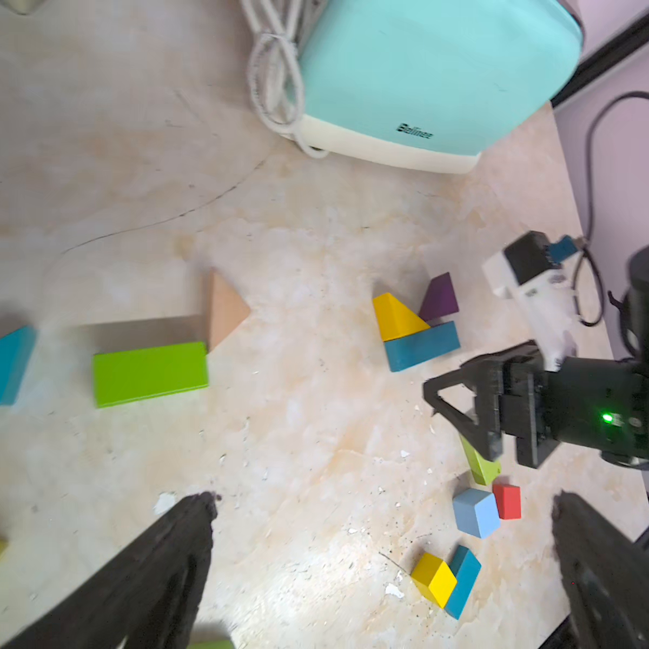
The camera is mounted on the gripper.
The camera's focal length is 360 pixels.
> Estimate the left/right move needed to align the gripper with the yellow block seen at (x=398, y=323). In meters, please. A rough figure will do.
0.02 right
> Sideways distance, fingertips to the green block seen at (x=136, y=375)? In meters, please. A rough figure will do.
0.14 left
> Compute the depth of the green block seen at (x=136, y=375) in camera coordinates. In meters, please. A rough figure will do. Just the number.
0.22
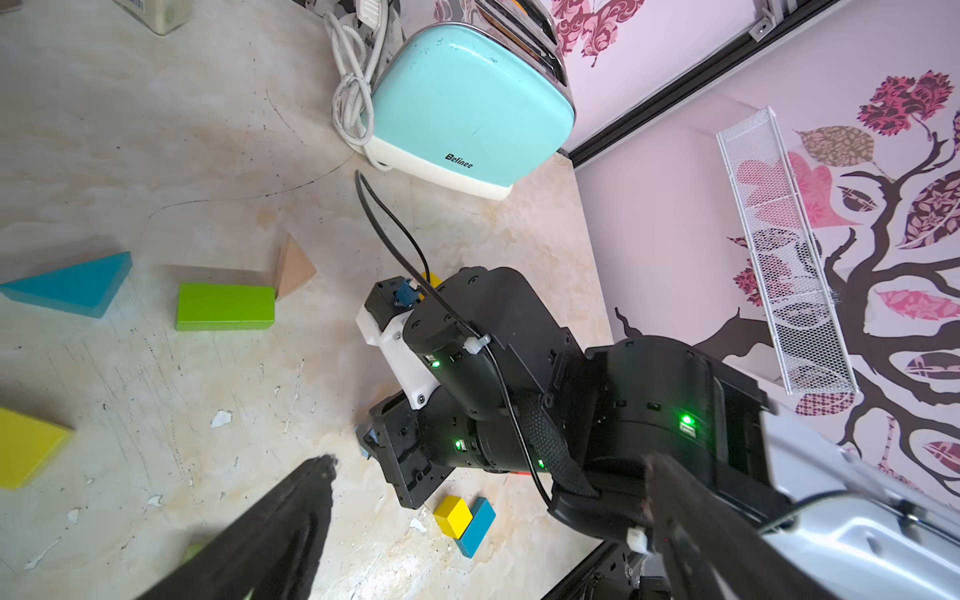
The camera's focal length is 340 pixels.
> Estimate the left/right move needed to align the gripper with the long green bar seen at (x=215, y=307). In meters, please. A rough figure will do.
0.20 left
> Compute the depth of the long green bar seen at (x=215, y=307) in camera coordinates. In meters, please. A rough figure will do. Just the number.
0.25
